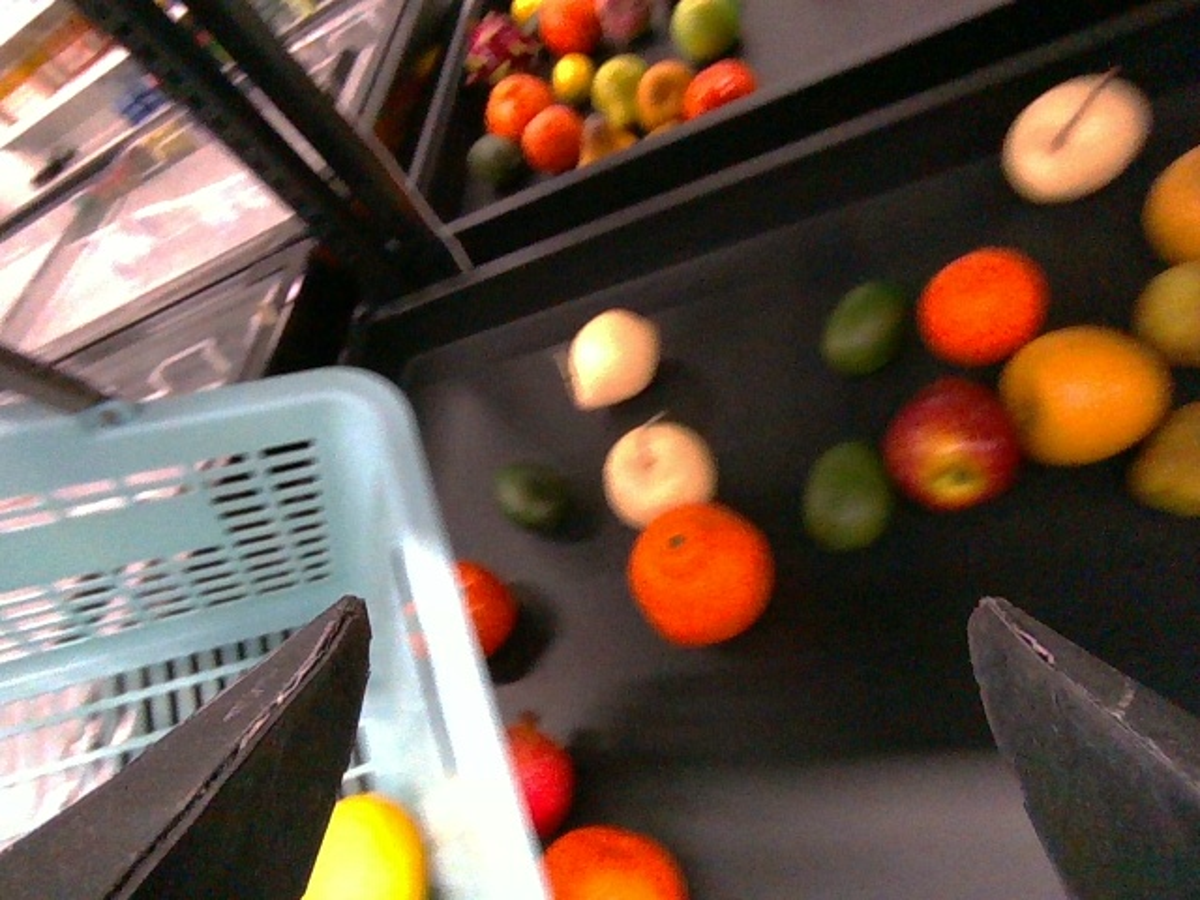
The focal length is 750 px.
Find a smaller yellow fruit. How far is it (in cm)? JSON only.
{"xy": [1084, 389], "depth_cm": 44.9}
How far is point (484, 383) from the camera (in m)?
0.82
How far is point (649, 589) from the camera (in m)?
0.51
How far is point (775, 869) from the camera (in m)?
0.45
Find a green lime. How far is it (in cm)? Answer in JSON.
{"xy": [865, 327], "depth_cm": 57.2}
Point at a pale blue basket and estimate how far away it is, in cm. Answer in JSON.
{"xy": [180, 529], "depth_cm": 36.9}
